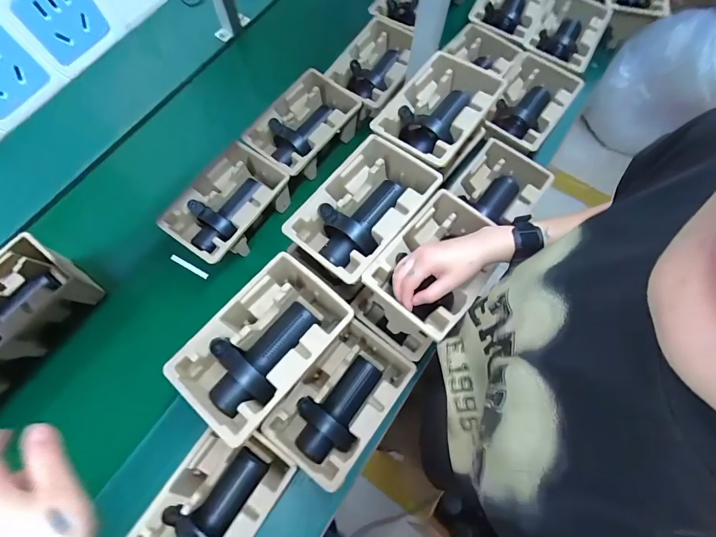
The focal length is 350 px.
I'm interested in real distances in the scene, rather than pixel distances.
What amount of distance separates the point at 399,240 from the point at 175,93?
2.327 ft

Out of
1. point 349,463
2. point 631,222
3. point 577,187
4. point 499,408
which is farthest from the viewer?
point 577,187

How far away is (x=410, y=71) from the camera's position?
1.590m

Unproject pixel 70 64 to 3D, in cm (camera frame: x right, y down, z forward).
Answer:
(-15.2, -10.8, 18.6)

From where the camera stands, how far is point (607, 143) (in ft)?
5.583

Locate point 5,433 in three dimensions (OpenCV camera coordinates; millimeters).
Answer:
(-297, 139, 296)

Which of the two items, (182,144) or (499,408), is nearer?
(499,408)

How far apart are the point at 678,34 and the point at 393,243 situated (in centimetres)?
176.4

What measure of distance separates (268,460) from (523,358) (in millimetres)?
465

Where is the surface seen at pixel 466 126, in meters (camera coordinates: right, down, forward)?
(0.182, -0.239, 0.590)

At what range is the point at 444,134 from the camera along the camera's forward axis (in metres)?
0.595

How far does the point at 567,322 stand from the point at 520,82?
2.342 ft

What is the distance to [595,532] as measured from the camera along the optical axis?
0.181 metres

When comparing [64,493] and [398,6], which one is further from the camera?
[398,6]

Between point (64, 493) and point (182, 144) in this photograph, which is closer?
point (64, 493)

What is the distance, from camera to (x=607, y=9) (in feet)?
2.869

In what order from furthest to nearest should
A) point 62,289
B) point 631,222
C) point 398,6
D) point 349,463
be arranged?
point 398,6 > point 62,289 > point 349,463 > point 631,222

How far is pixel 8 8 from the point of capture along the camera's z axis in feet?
0.507

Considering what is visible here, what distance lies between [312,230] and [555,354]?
1.271 ft

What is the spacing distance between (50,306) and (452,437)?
2.292ft

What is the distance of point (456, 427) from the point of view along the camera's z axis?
415mm

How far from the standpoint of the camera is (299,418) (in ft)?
1.918

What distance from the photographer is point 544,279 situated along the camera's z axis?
294 millimetres
